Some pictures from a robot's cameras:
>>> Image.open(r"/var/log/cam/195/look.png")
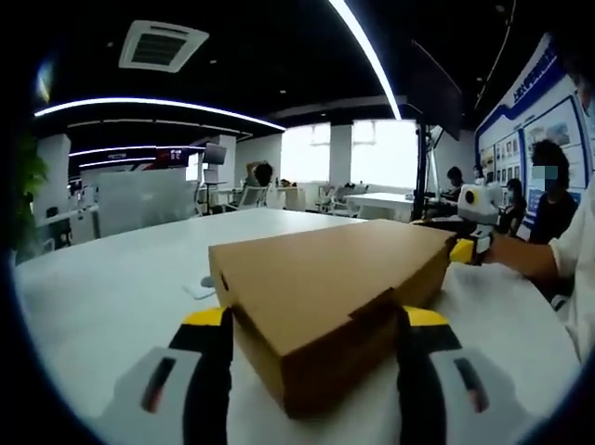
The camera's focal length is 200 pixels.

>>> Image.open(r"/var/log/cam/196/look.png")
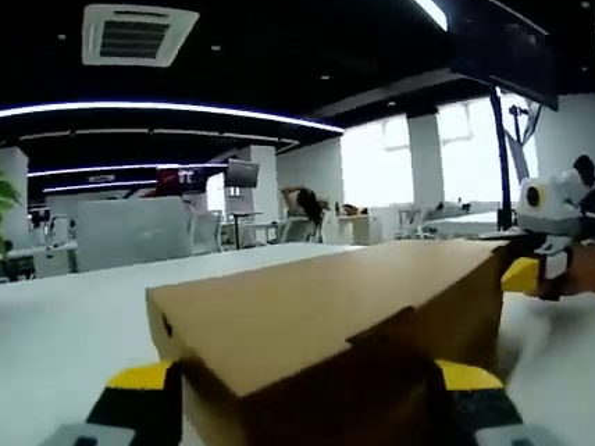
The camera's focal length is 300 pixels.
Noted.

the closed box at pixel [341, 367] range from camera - 0.08 meters
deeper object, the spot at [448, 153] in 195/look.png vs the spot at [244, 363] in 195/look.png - the spot at [448, 153] in 195/look.png
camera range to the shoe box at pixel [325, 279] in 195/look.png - 0.12 meters
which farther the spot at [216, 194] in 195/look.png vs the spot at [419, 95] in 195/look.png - the spot at [216, 194] in 195/look.png
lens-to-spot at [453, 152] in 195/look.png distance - 3.49 meters
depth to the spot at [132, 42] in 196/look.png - 1.87 meters
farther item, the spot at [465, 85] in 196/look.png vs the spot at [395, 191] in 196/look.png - the spot at [395, 191] in 196/look.png
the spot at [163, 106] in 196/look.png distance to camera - 3.50 meters
